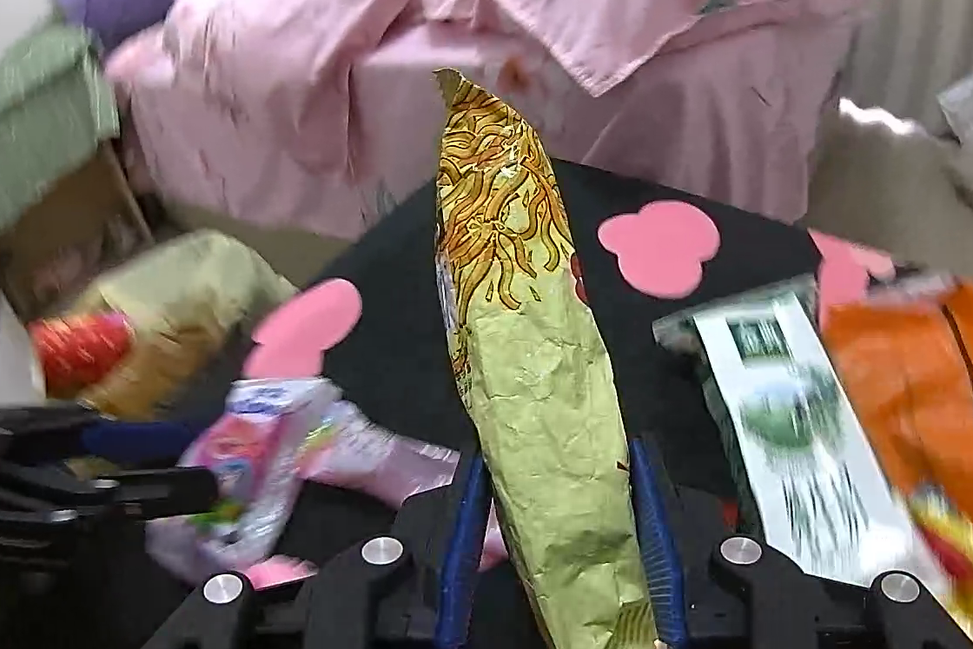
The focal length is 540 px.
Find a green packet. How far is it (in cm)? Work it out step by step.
Location: (530, 361)
Endpoints: (470, 413), (612, 371)
Apparent span = sqrt((612 - 470)^2 + (413 - 371)^2) = 148 px
Physical span ≈ 3.2 cm
Depth = focal length * physical span / apparent span = 540 * 3.2 / 148 = 11.7 cm
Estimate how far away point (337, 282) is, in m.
0.295
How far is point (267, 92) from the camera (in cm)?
50.5
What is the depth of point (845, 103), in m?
1.760
